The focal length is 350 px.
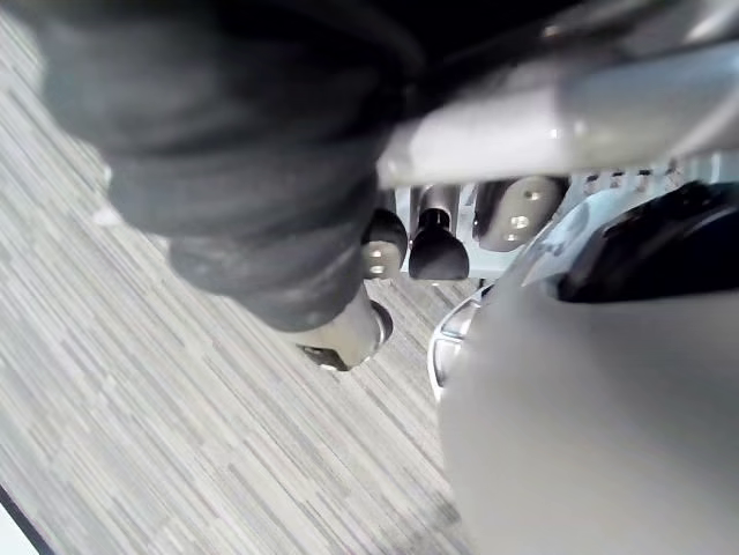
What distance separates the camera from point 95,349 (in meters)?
0.871

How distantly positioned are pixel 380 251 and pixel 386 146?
3.4 centimetres

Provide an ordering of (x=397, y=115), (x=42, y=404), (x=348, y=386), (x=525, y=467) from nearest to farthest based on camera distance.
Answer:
1. (x=397, y=115)
2. (x=525, y=467)
3. (x=348, y=386)
4. (x=42, y=404)

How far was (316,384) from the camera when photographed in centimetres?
75.4

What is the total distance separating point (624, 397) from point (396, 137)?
7.5 cm

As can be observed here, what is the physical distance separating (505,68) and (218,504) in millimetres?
1027

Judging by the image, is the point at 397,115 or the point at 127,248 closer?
the point at 397,115

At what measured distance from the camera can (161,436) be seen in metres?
0.858

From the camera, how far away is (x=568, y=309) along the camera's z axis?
10.2 cm

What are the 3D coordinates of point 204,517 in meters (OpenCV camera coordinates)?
(-0.381, 0.553, 0.857)

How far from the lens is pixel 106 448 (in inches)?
35.45

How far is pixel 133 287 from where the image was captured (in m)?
0.824

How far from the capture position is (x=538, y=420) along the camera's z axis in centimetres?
9.5

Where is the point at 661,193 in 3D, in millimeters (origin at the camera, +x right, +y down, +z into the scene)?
(114, -37, 131)

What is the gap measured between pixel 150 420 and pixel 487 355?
38.31 inches

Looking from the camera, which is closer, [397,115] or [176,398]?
[397,115]

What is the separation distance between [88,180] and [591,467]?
3.458 ft

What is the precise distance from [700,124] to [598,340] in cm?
5.4

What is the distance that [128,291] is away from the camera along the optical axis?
2.722 ft

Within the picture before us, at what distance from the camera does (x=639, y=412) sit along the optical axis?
7.4 centimetres

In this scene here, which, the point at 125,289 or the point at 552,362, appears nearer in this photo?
the point at 552,362

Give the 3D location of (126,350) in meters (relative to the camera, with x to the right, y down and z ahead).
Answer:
(-0.569, 0.143, 0.851)

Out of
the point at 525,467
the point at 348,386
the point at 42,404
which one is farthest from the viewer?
the point at 42,404
